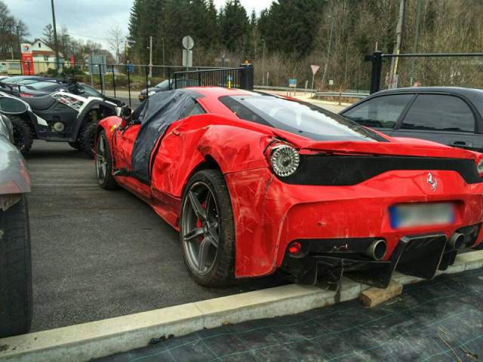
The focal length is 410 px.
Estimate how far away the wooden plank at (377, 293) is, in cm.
277.1
